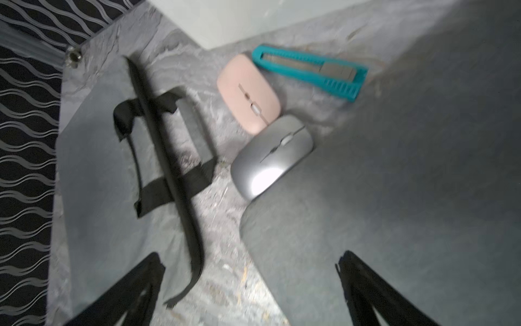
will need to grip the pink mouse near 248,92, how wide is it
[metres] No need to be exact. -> approx. 0.06 m
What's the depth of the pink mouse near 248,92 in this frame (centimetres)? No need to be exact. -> approx. 21 cm
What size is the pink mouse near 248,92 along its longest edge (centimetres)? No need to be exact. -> approx. 9 cm
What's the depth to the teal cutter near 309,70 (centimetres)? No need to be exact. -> approx. 20 cm
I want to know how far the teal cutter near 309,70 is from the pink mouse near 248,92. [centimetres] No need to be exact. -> approx. 7 cm
